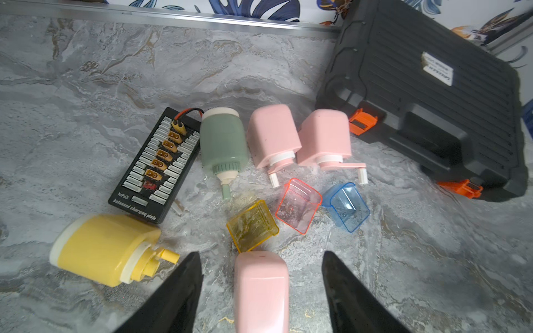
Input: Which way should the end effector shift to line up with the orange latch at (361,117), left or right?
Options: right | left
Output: right
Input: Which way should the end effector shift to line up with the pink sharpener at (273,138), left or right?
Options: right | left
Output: right
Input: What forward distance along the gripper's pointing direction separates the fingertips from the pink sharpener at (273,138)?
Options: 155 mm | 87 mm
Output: 155 mm
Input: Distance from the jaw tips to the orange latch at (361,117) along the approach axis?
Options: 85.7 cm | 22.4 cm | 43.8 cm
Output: 22.4 cm
